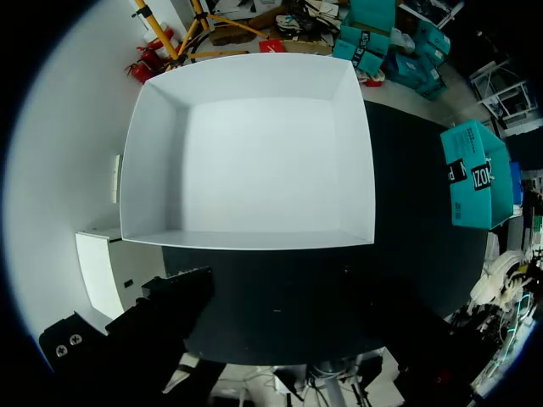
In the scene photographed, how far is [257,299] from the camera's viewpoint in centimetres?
34.8

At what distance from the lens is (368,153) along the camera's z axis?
0.208 meters

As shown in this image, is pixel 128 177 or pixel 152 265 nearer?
pixel 128 177

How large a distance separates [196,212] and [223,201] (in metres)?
0.065

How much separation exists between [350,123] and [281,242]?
0.221 meters

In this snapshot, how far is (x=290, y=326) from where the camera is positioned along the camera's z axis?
1.142 feet

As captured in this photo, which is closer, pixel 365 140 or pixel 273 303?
pixel 365 140

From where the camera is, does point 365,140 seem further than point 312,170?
No

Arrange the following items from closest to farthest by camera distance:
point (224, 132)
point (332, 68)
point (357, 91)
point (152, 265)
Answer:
point (357, 91), point (332, 68), point (224, 132), point (152, 265)

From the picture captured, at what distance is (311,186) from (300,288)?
0.690 ft

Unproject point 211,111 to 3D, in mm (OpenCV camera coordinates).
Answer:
(-145, -217, 340)

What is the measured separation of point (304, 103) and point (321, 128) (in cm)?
6.9

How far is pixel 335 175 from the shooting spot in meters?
0.342

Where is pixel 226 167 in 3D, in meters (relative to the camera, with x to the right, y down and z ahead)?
(-0.101, -0.082, 0.343)

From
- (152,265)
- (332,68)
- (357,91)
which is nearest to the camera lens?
(357,91)

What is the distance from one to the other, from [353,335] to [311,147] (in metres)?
0.469

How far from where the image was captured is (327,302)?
347mm

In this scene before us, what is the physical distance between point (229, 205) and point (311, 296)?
0.256m

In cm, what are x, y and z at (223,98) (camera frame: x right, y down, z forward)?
(-11.7, -24.3, 33.1)

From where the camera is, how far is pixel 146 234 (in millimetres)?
268

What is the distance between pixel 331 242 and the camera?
224mm

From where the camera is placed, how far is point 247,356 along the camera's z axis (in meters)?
0.351

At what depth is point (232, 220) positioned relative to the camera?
34.5 centimetres
